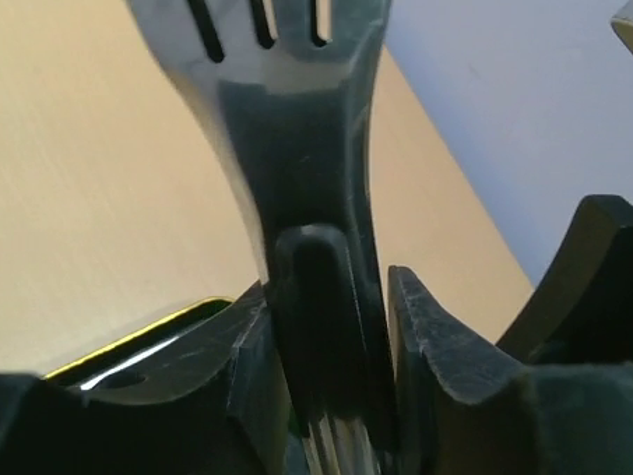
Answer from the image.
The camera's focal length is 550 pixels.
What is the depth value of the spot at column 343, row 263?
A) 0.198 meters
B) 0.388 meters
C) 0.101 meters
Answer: C)
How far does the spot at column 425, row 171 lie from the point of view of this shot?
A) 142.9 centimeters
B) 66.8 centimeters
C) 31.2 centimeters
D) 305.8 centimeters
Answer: B)
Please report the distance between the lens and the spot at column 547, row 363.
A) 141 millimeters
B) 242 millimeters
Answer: A)
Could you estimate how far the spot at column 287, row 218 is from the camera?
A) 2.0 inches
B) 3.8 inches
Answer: B)
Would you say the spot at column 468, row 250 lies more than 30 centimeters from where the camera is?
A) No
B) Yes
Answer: B)
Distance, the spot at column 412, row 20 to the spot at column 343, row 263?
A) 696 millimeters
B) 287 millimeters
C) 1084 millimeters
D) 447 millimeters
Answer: A)
